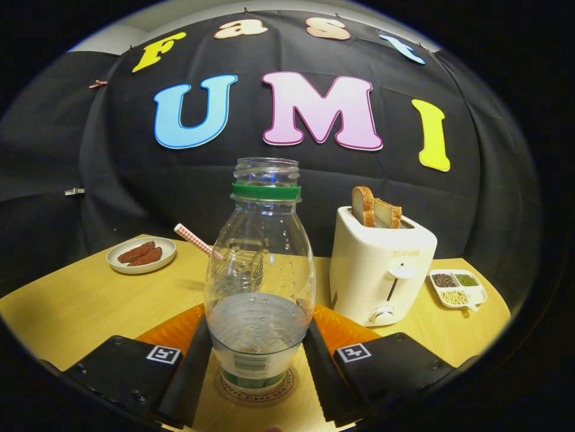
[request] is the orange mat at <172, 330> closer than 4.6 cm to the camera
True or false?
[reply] False
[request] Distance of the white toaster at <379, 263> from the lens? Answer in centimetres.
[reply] 19.4
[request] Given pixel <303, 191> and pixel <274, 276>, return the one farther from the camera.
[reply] pixel <303, 191>
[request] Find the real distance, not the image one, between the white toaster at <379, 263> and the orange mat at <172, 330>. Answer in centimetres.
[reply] 20.2
